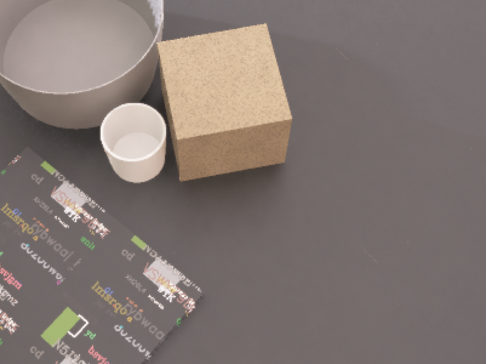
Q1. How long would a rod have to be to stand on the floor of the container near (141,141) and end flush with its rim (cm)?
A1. 4 cm

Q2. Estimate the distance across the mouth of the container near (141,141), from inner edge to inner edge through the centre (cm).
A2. 4 cm

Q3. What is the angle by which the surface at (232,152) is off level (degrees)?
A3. 90°

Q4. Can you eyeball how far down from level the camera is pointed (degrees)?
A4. 66°

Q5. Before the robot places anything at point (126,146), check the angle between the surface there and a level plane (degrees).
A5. 0°

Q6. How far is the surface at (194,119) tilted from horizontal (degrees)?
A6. 0°

